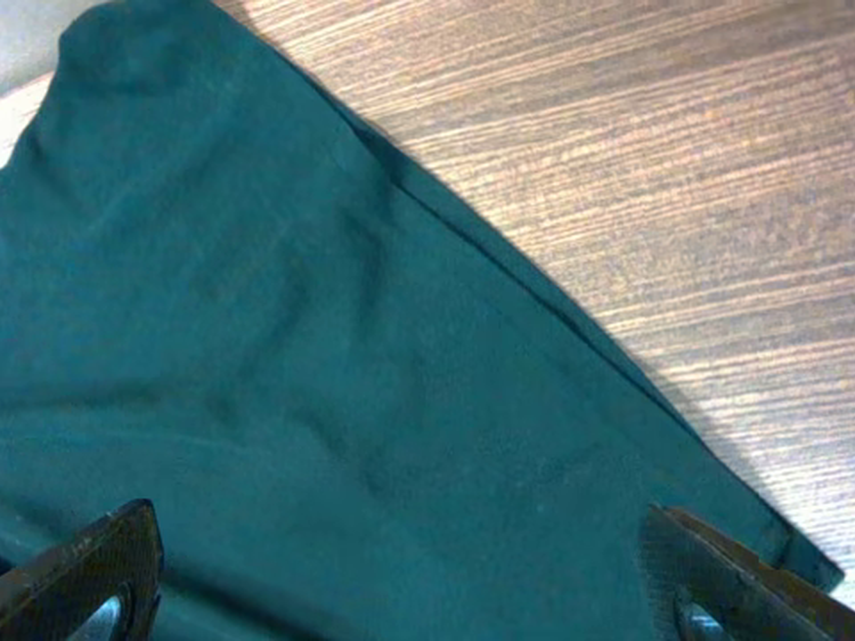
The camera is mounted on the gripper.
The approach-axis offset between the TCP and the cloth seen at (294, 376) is 17.1 centimetres.
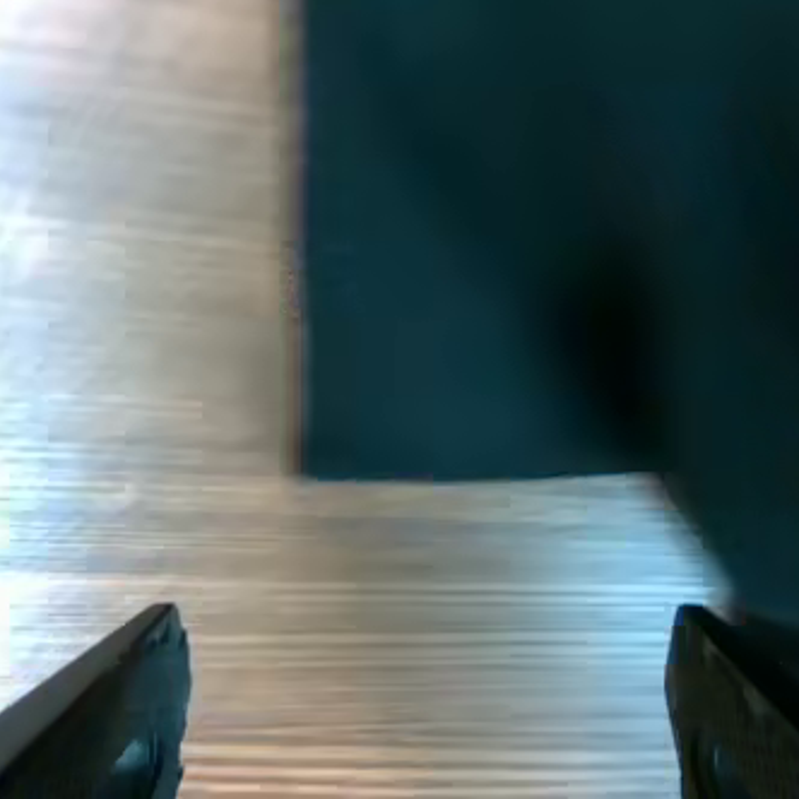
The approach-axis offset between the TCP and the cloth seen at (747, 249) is 7.4 centimetres.
